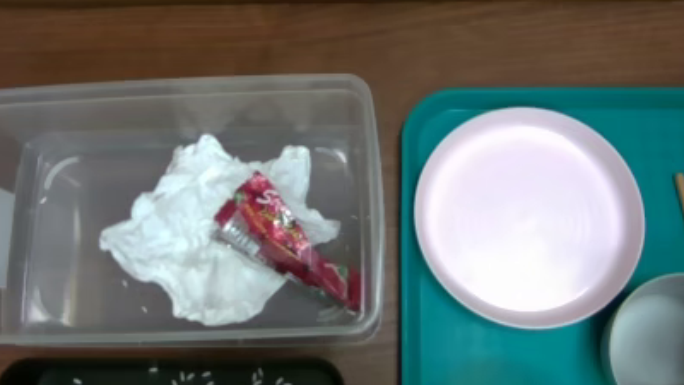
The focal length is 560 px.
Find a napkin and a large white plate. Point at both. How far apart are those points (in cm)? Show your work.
Napkin: pixel (190, 233), depth: about 45.7 cm
Large white plate: pixel (529, 216), depth: about 47.3 cm
Gap across the image: about 28.4 cm
Depth gap = 47.3 - 45.7 = 1.6 cm
Total distance = sqrt(gap across the image^2 + depth gap^2) = sqrt(28.4^2 + 1.6^2) = 28.4 cm
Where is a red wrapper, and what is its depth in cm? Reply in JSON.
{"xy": [284, 238], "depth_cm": 42.7}
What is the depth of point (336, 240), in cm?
47.1
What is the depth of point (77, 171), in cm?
49.9
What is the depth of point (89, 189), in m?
0.496
